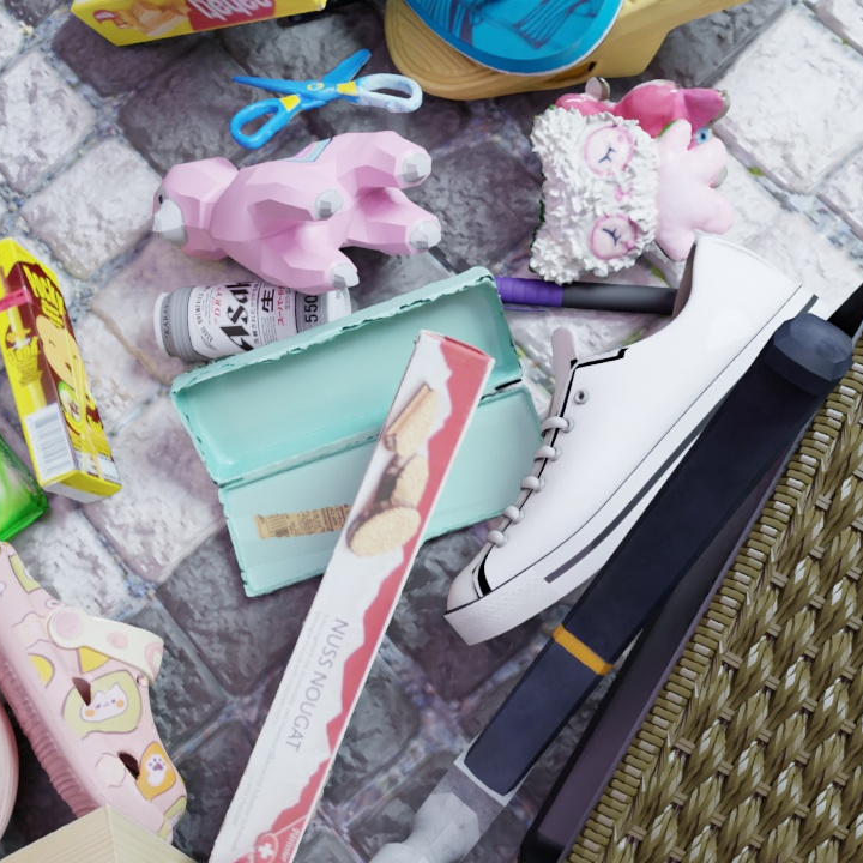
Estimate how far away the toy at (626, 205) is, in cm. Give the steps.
Edges: (543, 215), (735, 215)
Real size across the line of sight ~ 10.2 cm
Size in the image = 735 - 543 = 192 px
Focal length ~ 1100 px
Distance = focal length * real size / size in the image = 1100 * 10.2 / 192 = 58.4 cm
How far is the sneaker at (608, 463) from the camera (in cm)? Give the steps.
Edges: (747, 250), (448, 623)
Real size across the line of sight ~ 24.0 cm
Size in the image = sqrt((747 - 448)**2 + (623 - 250)**2) = 478 px
Distance = focal length * real size / size in the image = 1100 * 24.0 / 478 = 55.2 cm
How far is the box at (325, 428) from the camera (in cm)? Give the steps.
Edges: (211, 480), (521, 369)
Real size across the line of sight ~ 18.1 cm
Size in the image = sqrt((521 - 211)**2 + (480 - 369)**2) = 329 px
Distance = focal length * real size / size in the image = 1100 * 18.1 / 329 = 60.5 cm
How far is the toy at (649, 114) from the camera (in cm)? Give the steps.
Edges: (560, 96), (708, 139)
Real size across the line of sight ~ 8.5 cm
Size in the image = sqrt((708 - 560)**2 + (139 - 96)**2) = 154 px
Distance = focal length * real size / size in the image = 1100 * 8.5 / 154 = 60.7 cm
